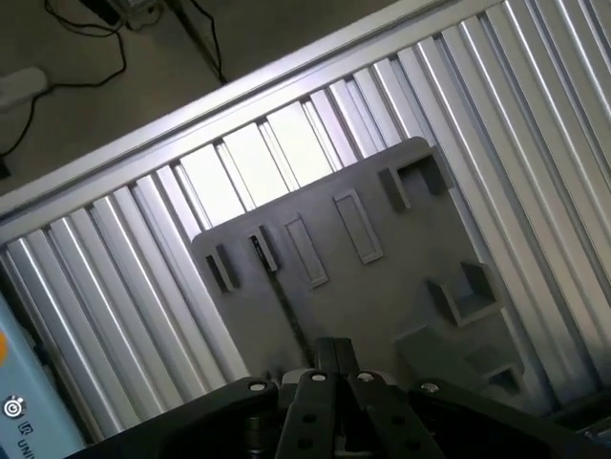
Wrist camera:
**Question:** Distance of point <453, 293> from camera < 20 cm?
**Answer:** Nope

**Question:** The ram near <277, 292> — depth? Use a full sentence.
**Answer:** The distance between the lens and the ram near <277, 292> is 30 cm.

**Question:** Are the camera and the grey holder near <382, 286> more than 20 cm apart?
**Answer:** Yep

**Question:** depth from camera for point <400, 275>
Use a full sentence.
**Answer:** Point <400, 275> has a depth from the camera of 30 cm.

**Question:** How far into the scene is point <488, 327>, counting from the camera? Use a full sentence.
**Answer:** In camera coordinates, point <488, 327> has a depth of 30 cm.

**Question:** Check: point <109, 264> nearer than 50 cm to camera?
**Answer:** Yep

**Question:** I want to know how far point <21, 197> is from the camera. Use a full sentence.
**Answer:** The scene depth at point <21, 197> is 31 cm.

